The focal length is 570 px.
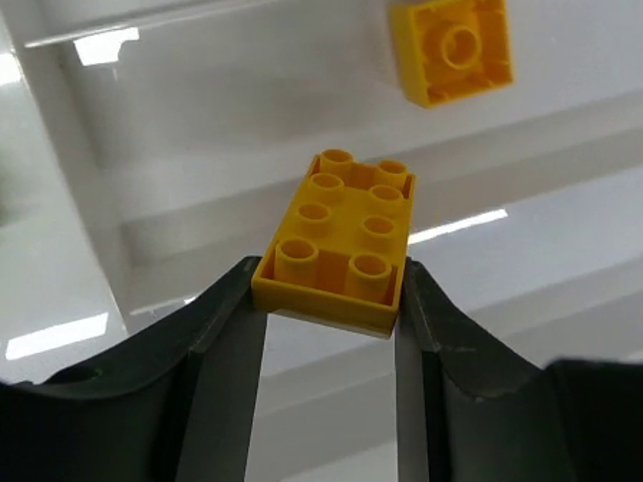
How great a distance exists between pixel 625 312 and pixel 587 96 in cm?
10.9

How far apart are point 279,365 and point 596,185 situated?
15.1cm

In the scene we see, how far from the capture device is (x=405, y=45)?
0.177 meters

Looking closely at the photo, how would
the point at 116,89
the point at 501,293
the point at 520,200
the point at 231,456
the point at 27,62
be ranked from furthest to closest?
the point at 501,293 > the point at 520,200 > the point at 116,89 > the point at 27,62 > the point at 231,456

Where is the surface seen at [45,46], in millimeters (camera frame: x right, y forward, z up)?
(-77, 157, 54)

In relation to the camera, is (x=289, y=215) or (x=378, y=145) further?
(x=378, y=145)

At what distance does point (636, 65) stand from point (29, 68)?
0.693ft

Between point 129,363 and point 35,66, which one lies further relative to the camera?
point 35,66

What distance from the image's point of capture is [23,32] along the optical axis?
14.4 cm

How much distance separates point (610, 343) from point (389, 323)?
0.633ft

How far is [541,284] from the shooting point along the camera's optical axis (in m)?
0.245

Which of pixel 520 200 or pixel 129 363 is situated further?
pixel 520 200

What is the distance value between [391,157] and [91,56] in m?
0.105

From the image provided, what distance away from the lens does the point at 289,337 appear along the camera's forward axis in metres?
0.227

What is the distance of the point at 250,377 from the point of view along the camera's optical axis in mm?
128

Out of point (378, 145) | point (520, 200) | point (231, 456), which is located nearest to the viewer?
point (231, 456)

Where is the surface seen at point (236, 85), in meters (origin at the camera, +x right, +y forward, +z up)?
(-0.028, 0.183, 0.051)

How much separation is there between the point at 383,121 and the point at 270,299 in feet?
0.318

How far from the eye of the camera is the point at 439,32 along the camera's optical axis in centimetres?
17.0

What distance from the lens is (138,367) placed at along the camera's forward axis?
0.078 m

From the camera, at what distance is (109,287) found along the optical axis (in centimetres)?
16.3

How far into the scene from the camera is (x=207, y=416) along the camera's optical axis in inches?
3.58

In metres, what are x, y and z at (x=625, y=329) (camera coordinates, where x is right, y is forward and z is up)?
(0.145, 0.264, -0.042)
